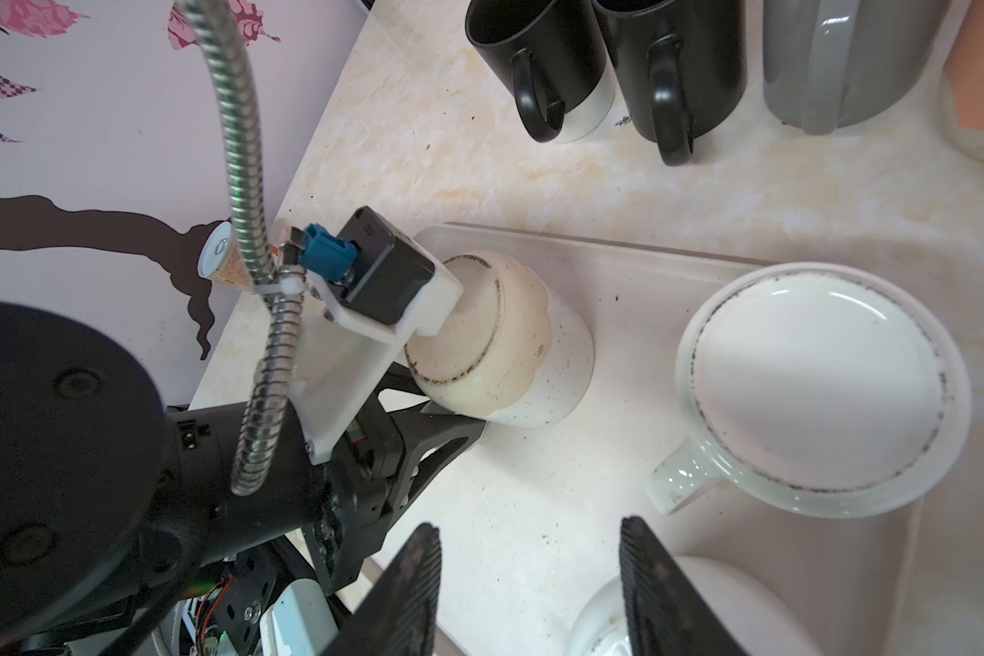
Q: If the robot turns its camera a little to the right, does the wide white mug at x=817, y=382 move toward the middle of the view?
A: yes
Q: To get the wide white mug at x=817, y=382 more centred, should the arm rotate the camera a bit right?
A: yes
